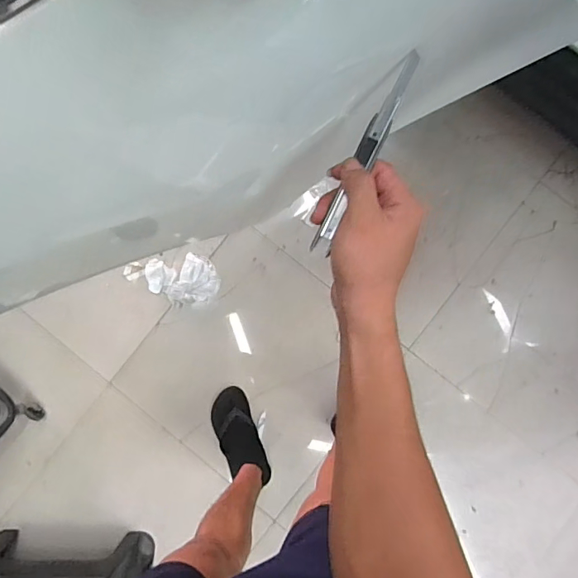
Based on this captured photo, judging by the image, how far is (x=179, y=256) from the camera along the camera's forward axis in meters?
1.354

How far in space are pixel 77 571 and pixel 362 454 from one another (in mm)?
1088

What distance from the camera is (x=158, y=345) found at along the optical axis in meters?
1.352

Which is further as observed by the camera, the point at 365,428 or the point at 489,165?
the point at 489,165

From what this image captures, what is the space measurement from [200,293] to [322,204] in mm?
996

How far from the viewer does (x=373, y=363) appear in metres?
0.344

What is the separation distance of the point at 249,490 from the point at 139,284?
2.099 feet

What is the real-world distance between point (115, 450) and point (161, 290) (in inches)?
19.31

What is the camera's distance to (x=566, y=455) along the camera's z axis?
1330 millimetres

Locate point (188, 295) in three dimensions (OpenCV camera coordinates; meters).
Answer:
(-0.291, 0.019, 1.343)

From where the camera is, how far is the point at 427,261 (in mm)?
1351

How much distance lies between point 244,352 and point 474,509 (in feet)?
2.555

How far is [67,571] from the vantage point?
43.02 inches

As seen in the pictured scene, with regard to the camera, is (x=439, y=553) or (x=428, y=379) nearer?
(x=439, y=553)

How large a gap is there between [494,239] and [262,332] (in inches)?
28.16

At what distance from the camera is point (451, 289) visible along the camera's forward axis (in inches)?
53.13

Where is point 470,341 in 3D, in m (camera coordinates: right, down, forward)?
(0.513, 0.150, 1.344)

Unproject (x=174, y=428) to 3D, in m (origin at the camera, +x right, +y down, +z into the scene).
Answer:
(-0.333, 0.407, 1.350)

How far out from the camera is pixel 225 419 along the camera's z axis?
1.315 m

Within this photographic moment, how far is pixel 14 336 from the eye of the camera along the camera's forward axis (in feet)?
4.299

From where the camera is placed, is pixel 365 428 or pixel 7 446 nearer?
pixel 365 428
